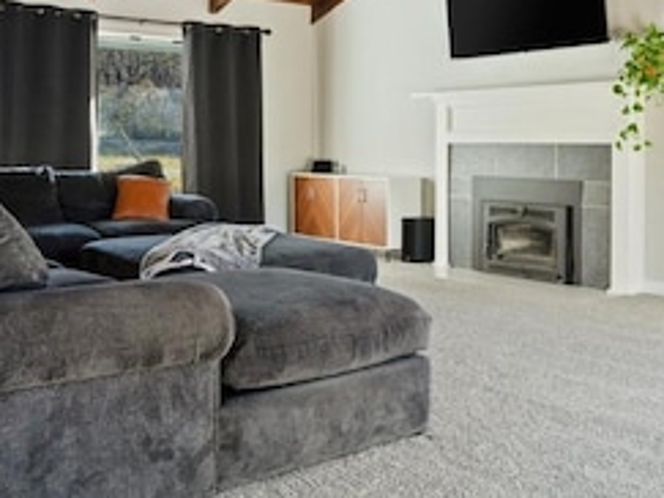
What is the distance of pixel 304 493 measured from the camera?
2598 mm

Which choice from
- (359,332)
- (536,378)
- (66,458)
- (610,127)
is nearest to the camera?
(66,458)

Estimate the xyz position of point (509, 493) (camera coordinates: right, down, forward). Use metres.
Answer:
(0.51, 0.69, 2.58)

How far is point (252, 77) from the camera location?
836 centimetres

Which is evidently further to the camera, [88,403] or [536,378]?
[536,378]

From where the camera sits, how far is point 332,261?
4.79m

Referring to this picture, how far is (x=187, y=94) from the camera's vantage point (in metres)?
8.08

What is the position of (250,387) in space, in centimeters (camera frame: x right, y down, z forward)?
(-23, 39, 260)

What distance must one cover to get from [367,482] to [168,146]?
239 inches

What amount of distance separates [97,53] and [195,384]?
19.4 ft

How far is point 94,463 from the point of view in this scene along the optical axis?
2.31m

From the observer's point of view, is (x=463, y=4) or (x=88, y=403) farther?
(x=463, y=4)

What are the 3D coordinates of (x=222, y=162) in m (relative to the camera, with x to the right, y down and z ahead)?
(-1.03, -0.84, 8.30)

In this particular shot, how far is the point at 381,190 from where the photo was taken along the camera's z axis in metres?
7.82

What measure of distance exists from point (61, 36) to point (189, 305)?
18.4 ft

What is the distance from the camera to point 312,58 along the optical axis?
8828 millimetres

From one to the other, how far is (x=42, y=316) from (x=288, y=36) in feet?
22.5

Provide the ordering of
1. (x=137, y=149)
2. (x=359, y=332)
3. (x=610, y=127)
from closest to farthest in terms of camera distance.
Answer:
(x=359, y=332)
(x=610, y=127)
(x=137, y=149)

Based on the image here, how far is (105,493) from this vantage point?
7.67 feet

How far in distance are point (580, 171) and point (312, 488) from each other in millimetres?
4149

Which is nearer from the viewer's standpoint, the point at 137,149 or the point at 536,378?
the point at 536,378

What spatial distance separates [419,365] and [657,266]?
3427 mm

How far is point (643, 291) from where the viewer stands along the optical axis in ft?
19.4
